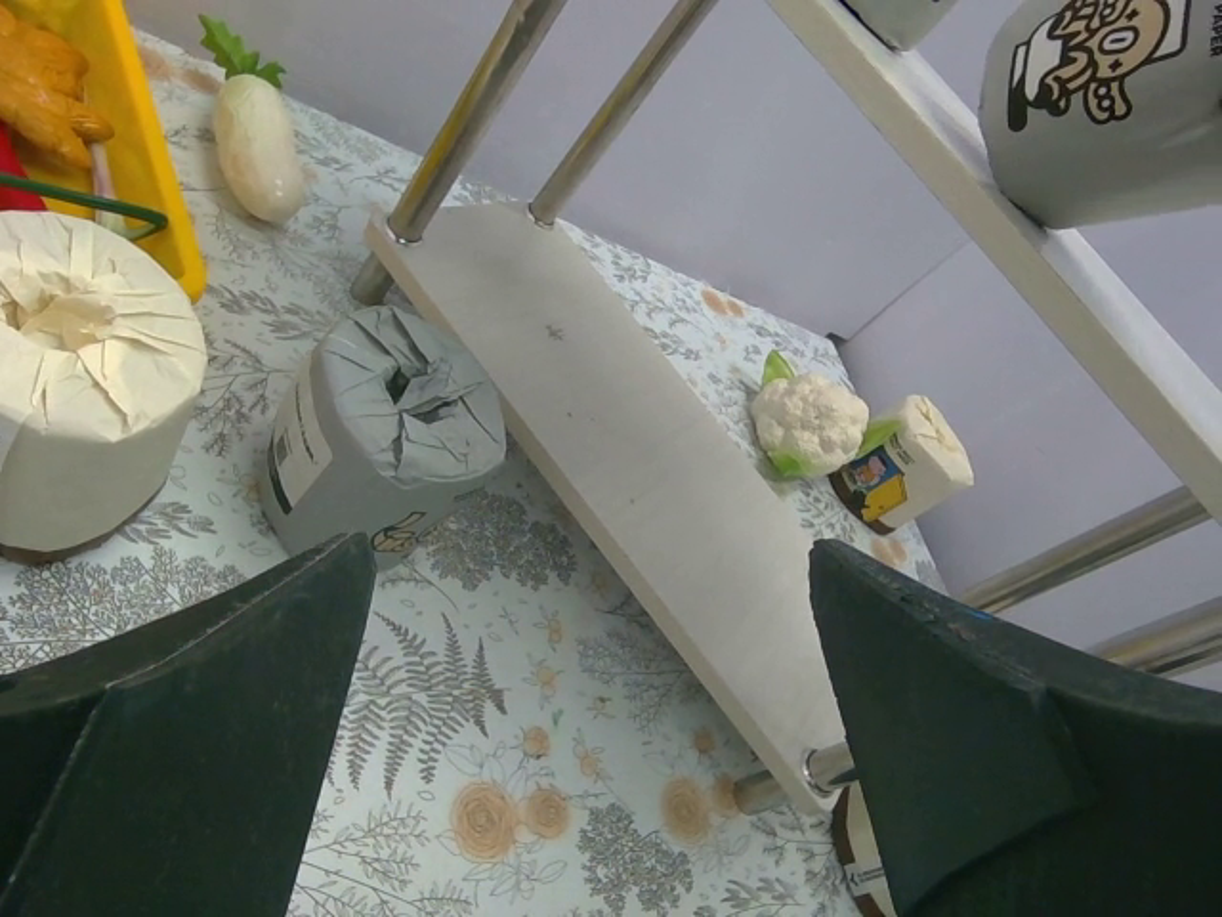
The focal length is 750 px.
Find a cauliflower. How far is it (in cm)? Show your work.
Location: (812, 421)
Edges: (754, 401), (856, 453)
Apparent span = √((856 - 754)² + (453 - 401)²) = 114 px
Real span ≈ 11.7 cm
Distance from the camera = focal length · real span / apparent span = 750 · 11.7 / 114 = 77.0 cm
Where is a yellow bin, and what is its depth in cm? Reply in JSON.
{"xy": [142, 170], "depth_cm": 44.0}
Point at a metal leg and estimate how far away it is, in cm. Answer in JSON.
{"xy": [434, 186], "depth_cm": 49.2}
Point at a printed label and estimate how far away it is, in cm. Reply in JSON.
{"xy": [298, 453], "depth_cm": 38.3}
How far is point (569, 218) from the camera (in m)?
0.821
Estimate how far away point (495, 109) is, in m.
0.460
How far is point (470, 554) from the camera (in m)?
0.493
